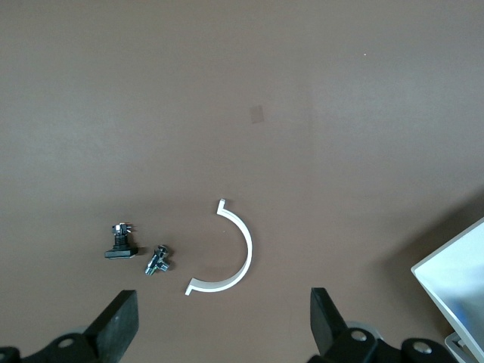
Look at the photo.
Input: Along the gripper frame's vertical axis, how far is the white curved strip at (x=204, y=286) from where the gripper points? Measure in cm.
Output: down 16.8 cm
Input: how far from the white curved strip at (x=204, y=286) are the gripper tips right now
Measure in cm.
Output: 42.4 cm
